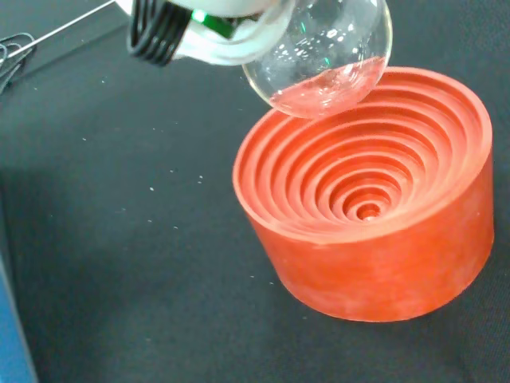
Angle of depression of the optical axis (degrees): 43°
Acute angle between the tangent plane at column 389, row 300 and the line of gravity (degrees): 2°
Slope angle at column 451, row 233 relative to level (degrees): 87°
